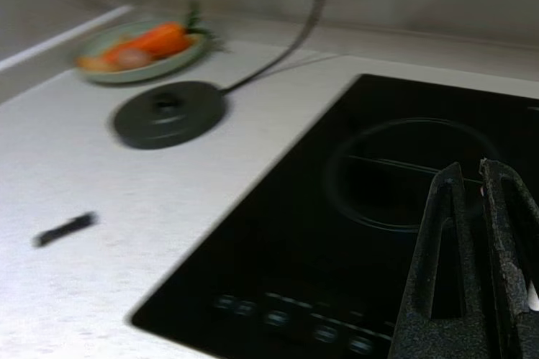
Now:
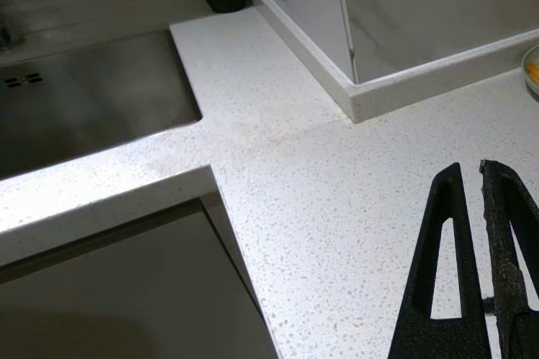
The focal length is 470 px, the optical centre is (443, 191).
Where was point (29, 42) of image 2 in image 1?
out of view
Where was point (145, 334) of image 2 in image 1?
hidden
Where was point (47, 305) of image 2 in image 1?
out of view
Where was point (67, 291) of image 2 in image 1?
out of view
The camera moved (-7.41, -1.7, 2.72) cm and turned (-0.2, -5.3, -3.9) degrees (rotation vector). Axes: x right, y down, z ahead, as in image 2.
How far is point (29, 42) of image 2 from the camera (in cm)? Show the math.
Same point in image 1: out of view, so can't triangulate
Depth: about 79.3 cm
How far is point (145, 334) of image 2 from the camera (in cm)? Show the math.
Same point in image 1: hidden, so can't triangulate
Depth: about 62.0 cm
